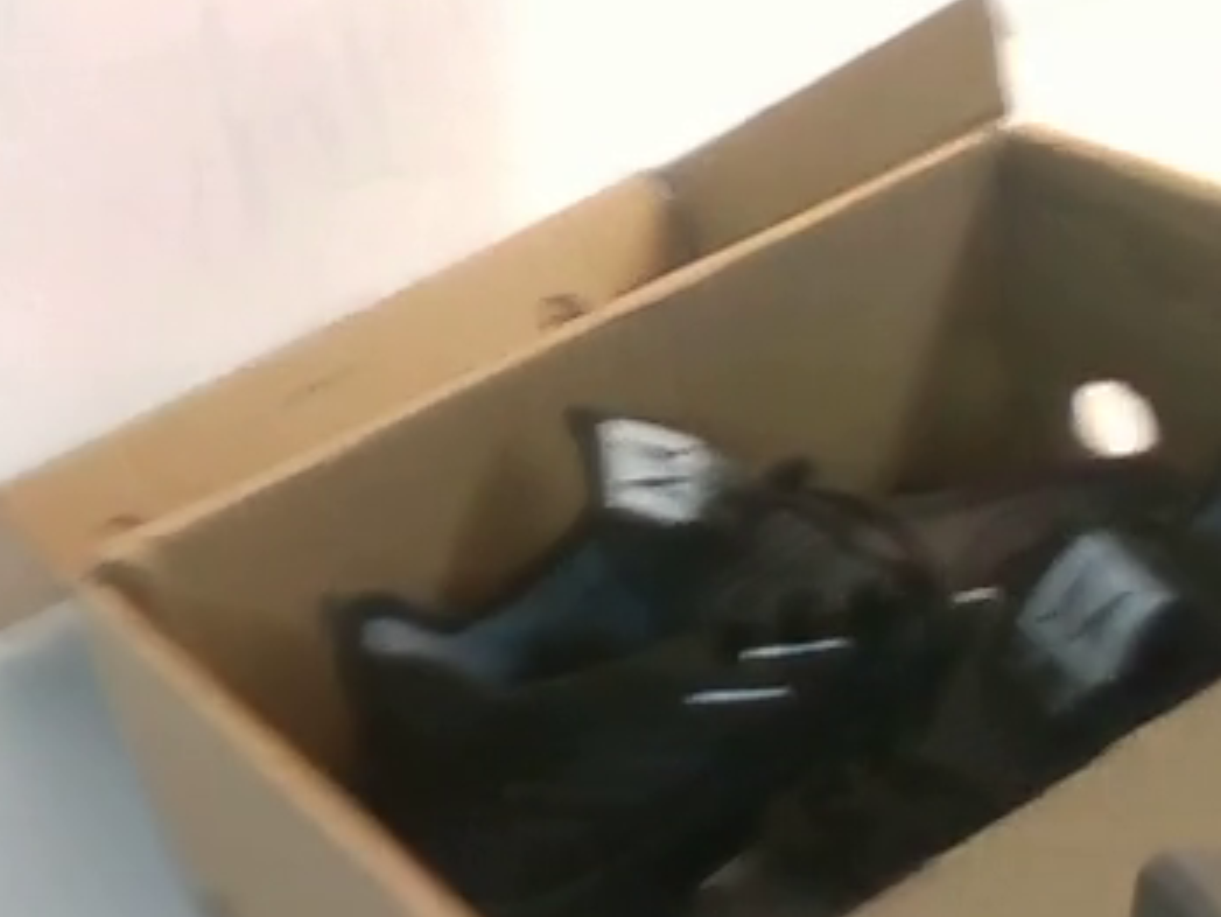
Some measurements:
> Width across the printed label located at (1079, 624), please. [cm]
3.3 cm.
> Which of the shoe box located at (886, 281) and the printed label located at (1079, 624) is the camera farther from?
The shoe box.
